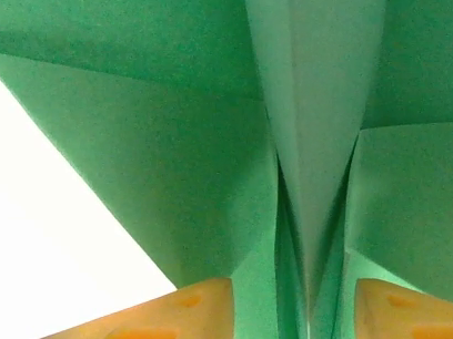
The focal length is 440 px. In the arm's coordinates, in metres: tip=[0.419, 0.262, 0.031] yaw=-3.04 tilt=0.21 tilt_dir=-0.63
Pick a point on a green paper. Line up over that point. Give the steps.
Green paper: pixel (199, 26)
Where the gripper would land: (295, 300)
Offset right in the picture ≈ -0.017 m
Offset up in the picture ≈ 0.057 m
Picture right, in the arm's axes = (cos(yaw), sin(yaw)) = (cos(-3.04), sin(-3.04)) = (-0.995, -0.101)
Picture up, in the arm's axes = (-sin(yaw), cos(yaw)) = (0.101, -0.995)
Move = offset right × picture right + offset up × picture up = -0.017 × (-0.995, -0.101) + 0.057 × (0.101, -0.995) = (0.023, -0.055) m
Goal = tip + move = (0.419, 0.262) + (0.023, -0.055) = (0.442, 0.207) m
Distance to move = √(0.023² + (-0.055)²) = 0.060 m
Lined up already (within 0.02 m)? 0.060 ≥ 0.02, so no
